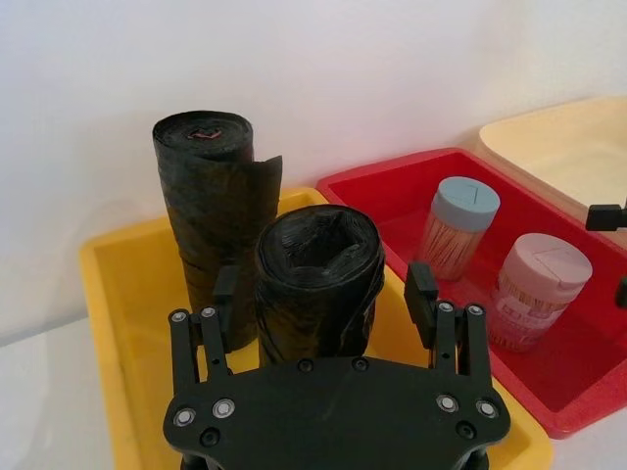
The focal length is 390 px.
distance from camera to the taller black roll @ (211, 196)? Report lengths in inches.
About 7.1 in from the camera.

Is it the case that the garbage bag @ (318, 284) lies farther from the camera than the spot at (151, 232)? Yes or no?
no

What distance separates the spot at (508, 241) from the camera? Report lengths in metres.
It's roughly 0.371 m from the lens.

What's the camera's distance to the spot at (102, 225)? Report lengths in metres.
Roughly 0.274 m.

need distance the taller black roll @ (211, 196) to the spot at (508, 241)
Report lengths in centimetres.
Estimated: 30.5 cm.

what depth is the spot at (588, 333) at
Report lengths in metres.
0.321 m.

